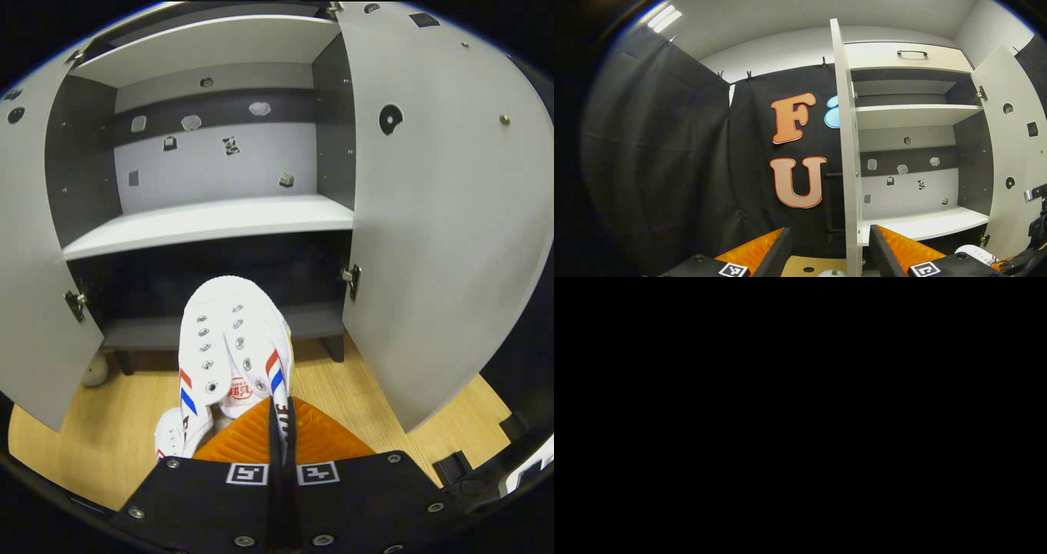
Prompt: Can you tell how far the surface at x=746, y=63 is from the camera? Answer in centimetres.
Response: 203.8 centimeters

Prompt: is the surface at x=697, y=197 closer than 40 centimeters to the camera
Response: No

Prompt: Is the surface at x=970, y=132 less than 20 centimeters out from the lens?
Response: No

